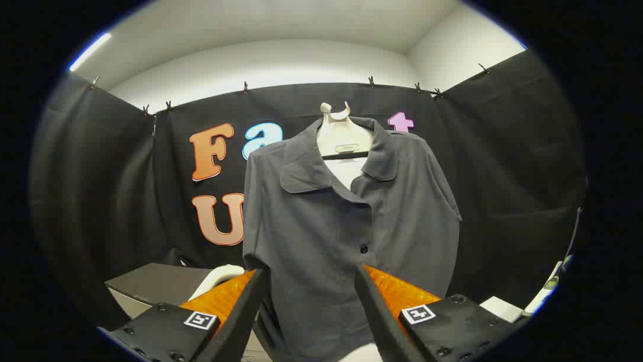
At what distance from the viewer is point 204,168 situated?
0.926 metres

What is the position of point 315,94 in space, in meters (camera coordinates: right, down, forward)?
(-0.031, -0.618, 1.060)

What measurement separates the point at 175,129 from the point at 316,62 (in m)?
1.196

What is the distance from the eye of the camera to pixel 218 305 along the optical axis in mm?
73

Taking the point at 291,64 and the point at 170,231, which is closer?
the point at 170,231

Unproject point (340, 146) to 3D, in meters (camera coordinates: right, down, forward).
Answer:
(0.038, -0.079, 0.374)

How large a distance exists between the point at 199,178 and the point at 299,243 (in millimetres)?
901

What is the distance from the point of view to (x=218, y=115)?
37.87 inches

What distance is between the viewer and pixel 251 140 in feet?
3.211

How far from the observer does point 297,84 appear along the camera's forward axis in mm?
1064

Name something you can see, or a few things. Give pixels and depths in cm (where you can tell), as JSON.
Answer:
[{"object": "white wall", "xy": [267, 60], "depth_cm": 118.3}, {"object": "shirt", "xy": [338, 231], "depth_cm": 32.2}, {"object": "black cloth wall", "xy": [503, 167]}, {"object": "grey desk", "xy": [155, 284]}, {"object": "pale mannequin bust", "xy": [343, 134], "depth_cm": 38.7}, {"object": "small white block", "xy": [501, 308]}]

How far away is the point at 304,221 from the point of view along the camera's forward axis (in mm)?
324

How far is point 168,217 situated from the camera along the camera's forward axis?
0.856 m

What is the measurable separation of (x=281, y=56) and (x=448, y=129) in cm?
148.1

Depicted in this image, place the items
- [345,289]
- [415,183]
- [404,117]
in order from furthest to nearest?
1. [404,117]
2. [415,183]
3. [345,289]

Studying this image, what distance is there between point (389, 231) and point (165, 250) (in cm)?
124.1

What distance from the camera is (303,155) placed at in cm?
34.9
